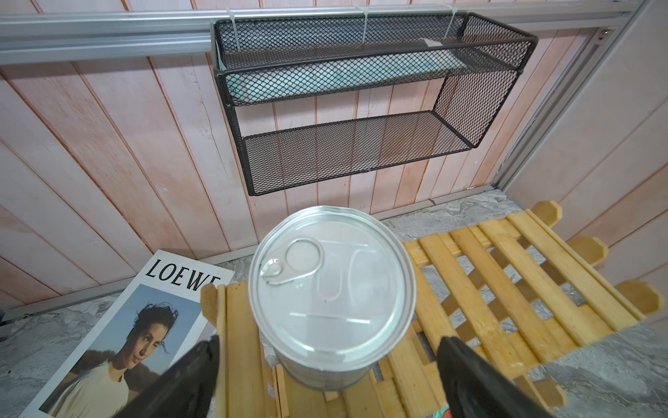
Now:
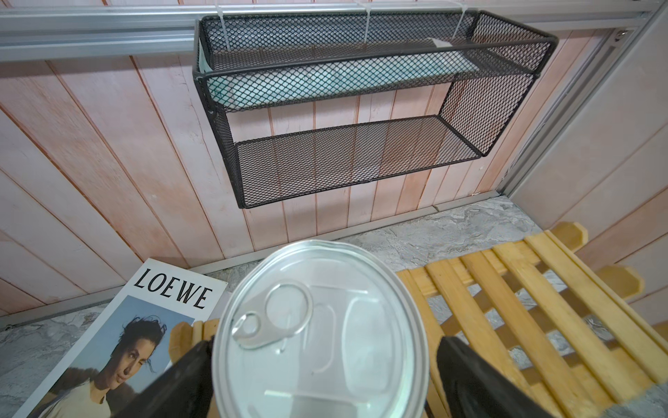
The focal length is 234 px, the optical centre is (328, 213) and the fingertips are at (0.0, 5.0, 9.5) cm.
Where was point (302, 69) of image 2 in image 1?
[308, 67]
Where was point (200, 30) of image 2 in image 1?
[215, 32]
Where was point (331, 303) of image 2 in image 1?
[338, 253]
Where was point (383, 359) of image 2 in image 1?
[381, 291]
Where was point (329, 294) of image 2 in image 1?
[336, 247]
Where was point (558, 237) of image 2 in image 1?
[537, 215]
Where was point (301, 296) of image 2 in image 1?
[314, 248]
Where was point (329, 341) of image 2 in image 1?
[337, 279]
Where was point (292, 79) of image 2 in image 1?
[299, 76]
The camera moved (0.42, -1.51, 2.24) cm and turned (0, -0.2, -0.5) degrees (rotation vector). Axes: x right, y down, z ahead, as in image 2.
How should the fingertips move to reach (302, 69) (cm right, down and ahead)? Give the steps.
Same point in image 1: (308, 67)
Lens distortion: small
Corrected for the turn = (308, 67) rotated by (0, 0.2, 0.5) degrees = (310, 67)
Parallax in x = 310 - 302 = 8 px, too small to triangulate
Estimated depth ≈ 18.1 cm
Right of the camera ≈ -2.0 cm
Down from the camera ≈ -10.4 cm
Offset = (right, down, depth) - fingertips = (-2.0, -10.4, 18.1) - (0.0, 5.0, 9.5) = (-2.0, -15.4, 8.6) cm
Is that point where the fingertips would close? no
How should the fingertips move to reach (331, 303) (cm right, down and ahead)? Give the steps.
Same point in image 1: (338, 253)
Lens distortion: small
Corrected for the turn = (338, 253) rotated by (0, 0.2, 0.5) degrees = (338, 253)
Parallax in y = 253 - 303 = -50 px
Pixels from centre = 253 - 213 = 40 px
Depth = (focal length * move down - pixels from centre * move ahead) / parallax = (234 * (-1.51) - 40 * 2.24) / (-50) = (-353.34 - 89.6) / (-50) = -442.94 / (-50) = 8.9 cm
Right of the camera ≈ 0.1 cm
Down from the camera ≈ 3.2 cm
Offset = (right, down, depth) - fingertips = (0.1, 3.2, 8.9) - (0.0, 5.0, 9.5) = (0.1, -1.8, -0.6) cm
Is that point where the fingertips would close? no
